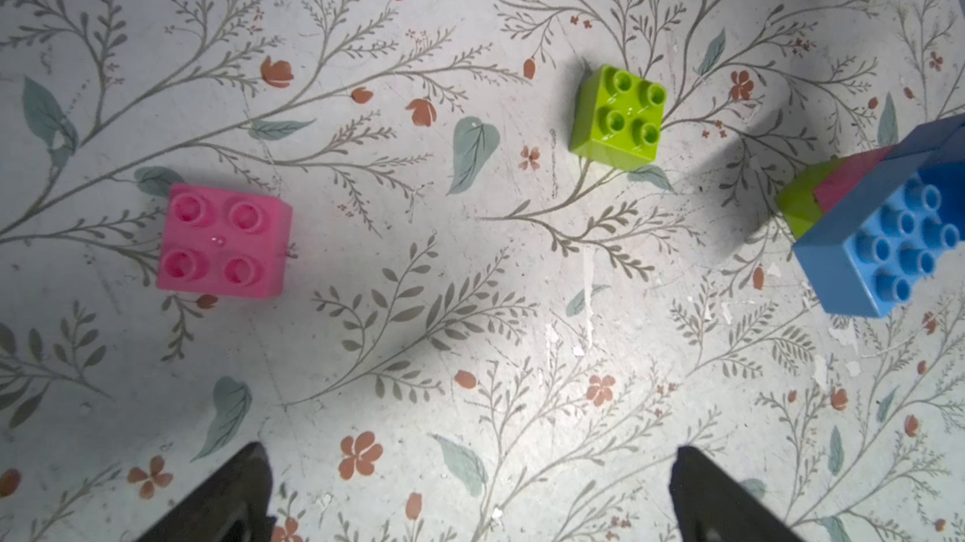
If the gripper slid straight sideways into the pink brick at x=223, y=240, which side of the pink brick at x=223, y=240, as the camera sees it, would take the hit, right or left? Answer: Right
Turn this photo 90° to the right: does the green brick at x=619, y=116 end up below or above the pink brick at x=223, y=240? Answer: Below
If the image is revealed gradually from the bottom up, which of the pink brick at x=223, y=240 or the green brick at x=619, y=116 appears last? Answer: The green brick
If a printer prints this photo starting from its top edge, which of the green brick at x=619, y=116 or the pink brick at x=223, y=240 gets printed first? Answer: The green brick
